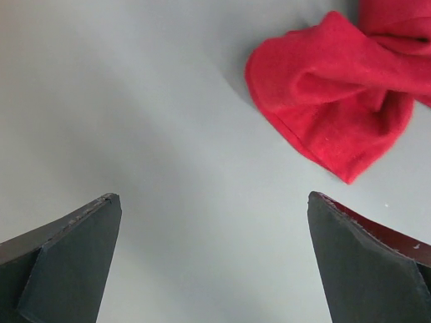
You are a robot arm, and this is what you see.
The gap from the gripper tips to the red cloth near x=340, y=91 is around 0.120 m.
